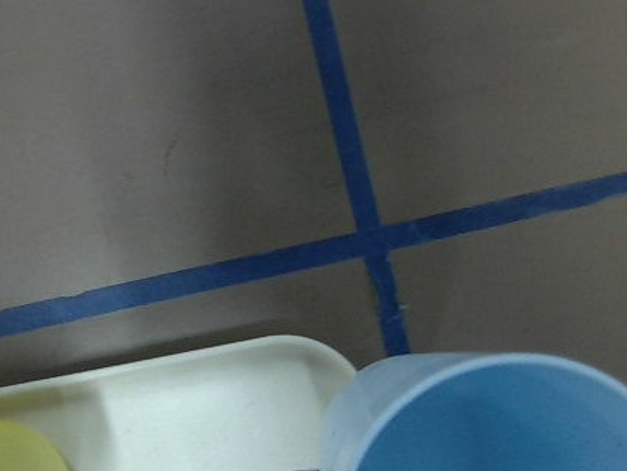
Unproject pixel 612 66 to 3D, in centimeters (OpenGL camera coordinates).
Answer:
(12.1, 6.8, -29.3)

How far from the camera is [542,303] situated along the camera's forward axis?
291mm

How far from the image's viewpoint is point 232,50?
10.67 inches

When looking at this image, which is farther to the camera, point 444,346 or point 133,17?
point 444,346

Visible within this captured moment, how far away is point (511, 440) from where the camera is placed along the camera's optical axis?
8.28 inches

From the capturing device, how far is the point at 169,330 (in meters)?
0.269

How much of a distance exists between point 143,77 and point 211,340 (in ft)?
0.345

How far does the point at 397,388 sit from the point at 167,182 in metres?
0.137

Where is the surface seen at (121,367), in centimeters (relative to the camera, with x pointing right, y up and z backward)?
(-7.5, -5.1, -26.5)

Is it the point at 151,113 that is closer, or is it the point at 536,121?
the point at 151,113

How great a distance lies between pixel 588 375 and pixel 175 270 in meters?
0.154

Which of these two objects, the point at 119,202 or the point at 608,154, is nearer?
the point at 119,202

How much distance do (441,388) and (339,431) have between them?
51mm

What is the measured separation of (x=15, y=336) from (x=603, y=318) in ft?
0.777

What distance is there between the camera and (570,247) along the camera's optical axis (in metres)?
0.292

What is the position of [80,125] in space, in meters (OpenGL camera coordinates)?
(-0.089, 0.042, -0.263)

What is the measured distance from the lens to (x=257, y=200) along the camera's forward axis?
0.274 meters

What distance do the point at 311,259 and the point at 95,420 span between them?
0.346 ft

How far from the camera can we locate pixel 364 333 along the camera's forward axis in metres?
0.281

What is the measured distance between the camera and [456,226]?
0.285m

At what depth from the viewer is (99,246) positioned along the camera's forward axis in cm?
26.5
